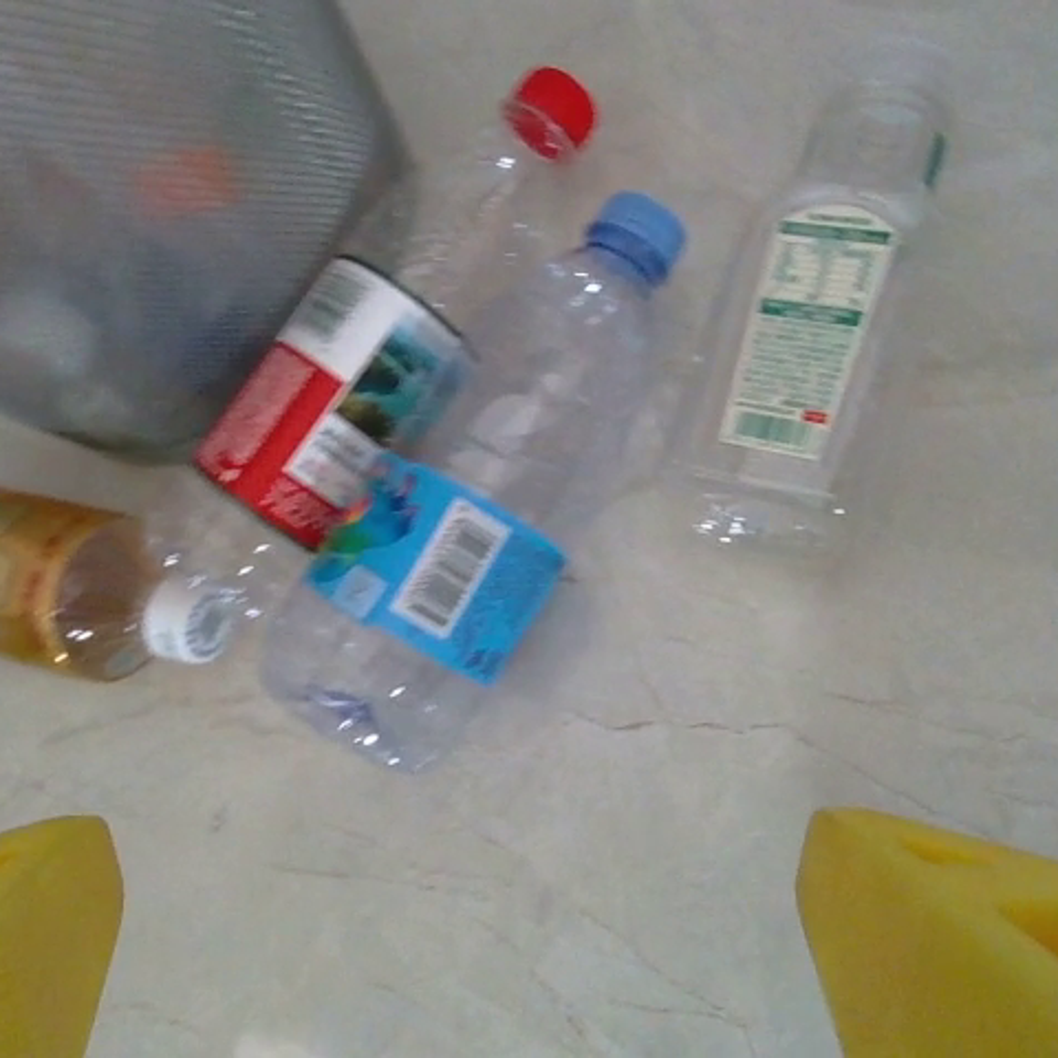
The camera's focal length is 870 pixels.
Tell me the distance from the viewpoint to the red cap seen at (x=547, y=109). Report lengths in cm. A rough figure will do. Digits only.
31
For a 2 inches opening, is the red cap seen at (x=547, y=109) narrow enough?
Yes.
